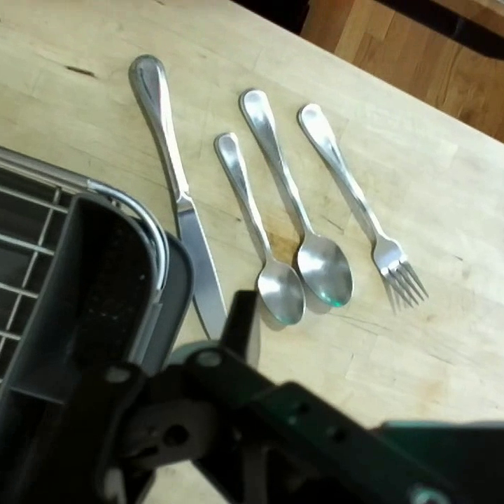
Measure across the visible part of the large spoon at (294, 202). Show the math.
Real size ≈ 19.3 cm
Opposite edges: (245, 92), (341, 305)
Size in pixels = √((341 − 245)² + (305 − 92)²) = 234 px
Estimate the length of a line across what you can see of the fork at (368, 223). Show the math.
Real size ≈ 20.0 cm
Opposite edges: (303, 106), (414, 304)
Size in pixels = √((414 − 303)² + (304 − 106)²) = 227 px
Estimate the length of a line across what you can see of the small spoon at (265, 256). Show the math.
Real size ≈ 16.5 cm
Opposite edges: (214, 141), (295, 323)
Size in pixels = √((295 − 214)² + (323 − 141)²) = 199 px
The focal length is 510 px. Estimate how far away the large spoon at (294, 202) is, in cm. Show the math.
Distance from the camera = focal length × real size ÷ size in pixels = 510 × 19.3 ÷ 234 = 42.1 cm
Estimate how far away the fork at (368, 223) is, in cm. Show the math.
Distance from the camera = focal length × real size ÷ size in pixels = 510 × 20.0 ÷ 227 = 44.9 cm
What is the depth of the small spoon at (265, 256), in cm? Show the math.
Distance from the camera = focal length × real size ÷ size in pixels = 510 × 16.5 ÷ 199 = 42.3 cm
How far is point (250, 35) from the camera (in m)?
0.424
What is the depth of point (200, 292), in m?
0.420
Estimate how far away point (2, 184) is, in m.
0.349
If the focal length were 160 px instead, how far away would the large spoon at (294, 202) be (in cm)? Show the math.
Distance from the camera = focal length × real size ÷ size in pixels = 160 × 19.3 ÷ 234 = 13.2 cm
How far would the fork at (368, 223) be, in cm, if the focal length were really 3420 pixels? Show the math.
Distance from the camera = focal length × real size ÷ size in pixels = 3420 × 20.0 ÷ 227 = 301.3 cm
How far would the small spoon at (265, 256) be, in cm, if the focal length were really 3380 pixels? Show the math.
Distance from the camera = focal length × real size ÷ size in pixels = 3380 × 16.5 ÷ 199 = 280.3 cm
